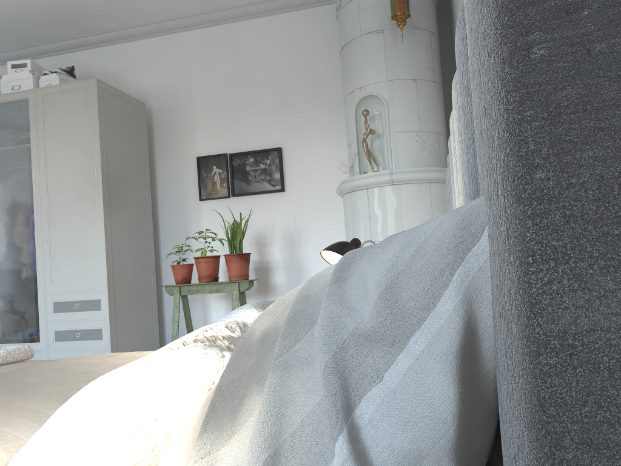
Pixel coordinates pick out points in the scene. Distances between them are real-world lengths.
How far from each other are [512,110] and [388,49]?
10.0 feet

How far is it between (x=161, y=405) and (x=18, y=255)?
577 centimetres

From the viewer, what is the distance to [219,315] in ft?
13.5

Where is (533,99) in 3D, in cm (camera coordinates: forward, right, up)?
(27, 11, 7)

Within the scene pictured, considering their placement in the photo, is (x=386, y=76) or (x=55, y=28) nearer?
(x=386, y=76)

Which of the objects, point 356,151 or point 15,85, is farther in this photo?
point 15,85

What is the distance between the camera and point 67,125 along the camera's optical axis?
11.8 ft

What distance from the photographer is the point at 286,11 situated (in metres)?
4.03

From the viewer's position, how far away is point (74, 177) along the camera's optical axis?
3.58 meters

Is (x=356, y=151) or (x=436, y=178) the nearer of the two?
(x=436, y=178)

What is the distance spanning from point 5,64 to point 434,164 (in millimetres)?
3811

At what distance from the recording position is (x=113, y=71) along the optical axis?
4.38 meters

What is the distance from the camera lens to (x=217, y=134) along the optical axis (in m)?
4.15

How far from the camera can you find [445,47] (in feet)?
12.3

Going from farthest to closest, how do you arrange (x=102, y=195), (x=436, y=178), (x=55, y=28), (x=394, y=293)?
(x=55, y=28), (x=102, y=195), (x=436, y=178), (x=394, y=293)

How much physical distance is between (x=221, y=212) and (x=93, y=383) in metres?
3.31

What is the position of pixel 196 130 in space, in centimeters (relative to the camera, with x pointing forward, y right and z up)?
(419, -89, 87)

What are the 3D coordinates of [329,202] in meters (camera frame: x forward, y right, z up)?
(3.93, 0.14, 0.30)

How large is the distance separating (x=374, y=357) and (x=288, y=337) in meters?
0.08

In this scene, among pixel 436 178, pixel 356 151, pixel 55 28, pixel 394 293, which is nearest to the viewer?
pixel 394 293

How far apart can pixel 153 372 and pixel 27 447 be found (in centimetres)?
20

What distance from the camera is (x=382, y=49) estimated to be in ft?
10.3

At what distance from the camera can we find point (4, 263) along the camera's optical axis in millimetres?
5694
